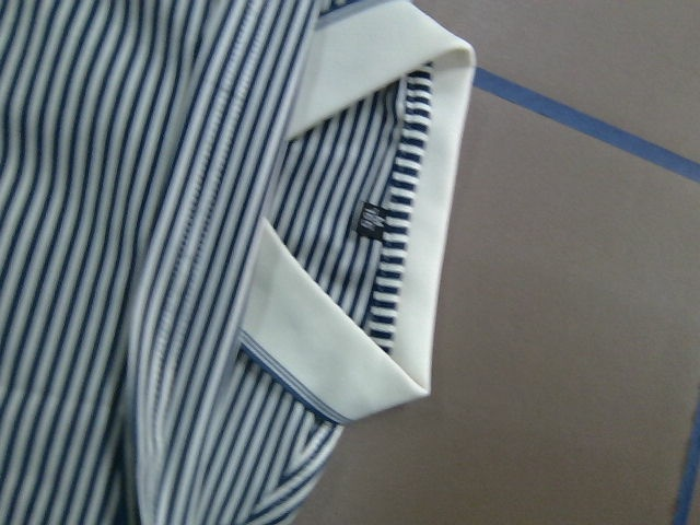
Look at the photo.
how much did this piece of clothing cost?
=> i can't tell the price from the photo.
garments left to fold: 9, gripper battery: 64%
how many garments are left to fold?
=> 9 garments
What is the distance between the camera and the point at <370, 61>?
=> About 8.8 inches.
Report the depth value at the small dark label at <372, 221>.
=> That's 8.9 inches.
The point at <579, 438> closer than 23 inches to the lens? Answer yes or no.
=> yes
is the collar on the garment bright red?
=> no, it's white
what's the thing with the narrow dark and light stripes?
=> a striped collared shirt
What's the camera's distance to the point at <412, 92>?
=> I'd estimate 9.0 inches.
